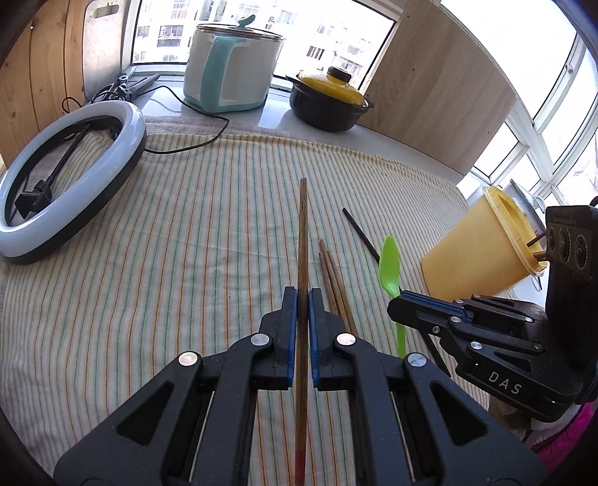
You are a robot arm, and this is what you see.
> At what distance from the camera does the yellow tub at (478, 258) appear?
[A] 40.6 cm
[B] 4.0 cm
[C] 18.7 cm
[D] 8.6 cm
[C] 18.7 cm
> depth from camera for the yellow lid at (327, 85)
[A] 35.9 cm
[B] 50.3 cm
[A] 35.9 cm
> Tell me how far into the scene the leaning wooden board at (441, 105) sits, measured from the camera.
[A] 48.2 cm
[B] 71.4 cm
[A] 48.2 cm
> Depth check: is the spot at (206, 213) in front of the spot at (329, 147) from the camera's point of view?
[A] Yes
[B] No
[A] Yes
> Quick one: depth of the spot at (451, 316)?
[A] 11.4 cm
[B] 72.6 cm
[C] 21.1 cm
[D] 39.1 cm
[A] 11.4 cm
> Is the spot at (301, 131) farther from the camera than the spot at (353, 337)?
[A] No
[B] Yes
[B] Yes
